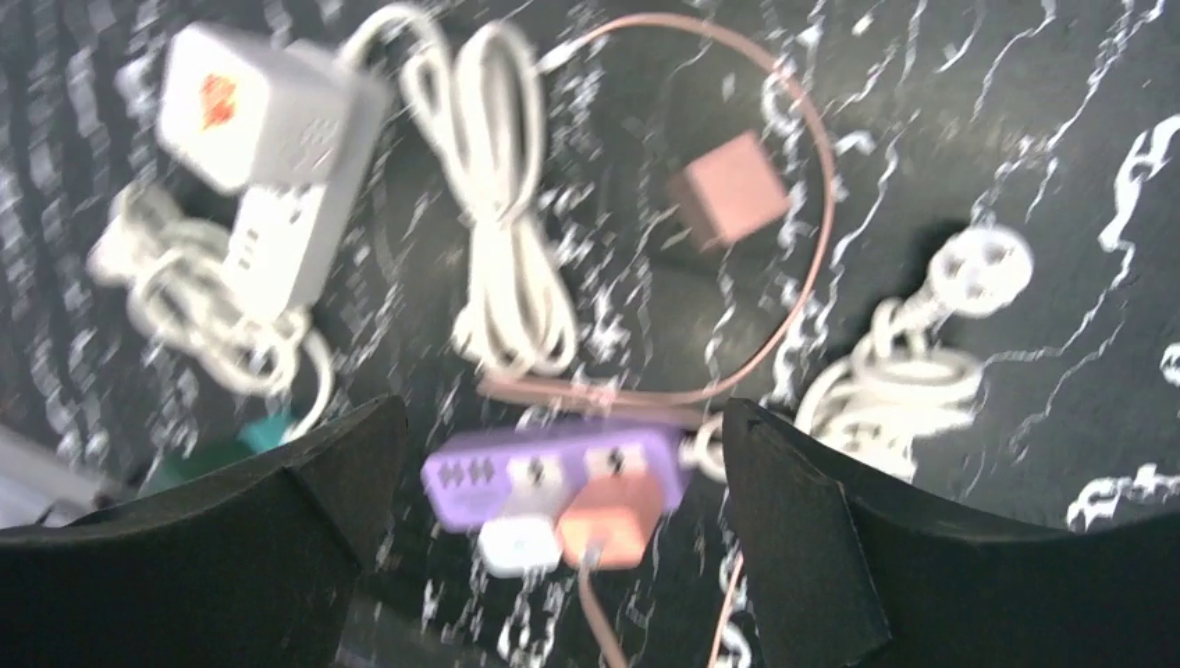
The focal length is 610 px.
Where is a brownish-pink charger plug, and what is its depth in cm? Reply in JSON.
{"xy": [727, 191], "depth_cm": 26.7}
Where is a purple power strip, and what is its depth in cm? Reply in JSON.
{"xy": [465, 469], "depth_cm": 36.2}
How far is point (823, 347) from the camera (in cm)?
30.0
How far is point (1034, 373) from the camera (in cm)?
27.2
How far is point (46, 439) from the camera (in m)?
0.565
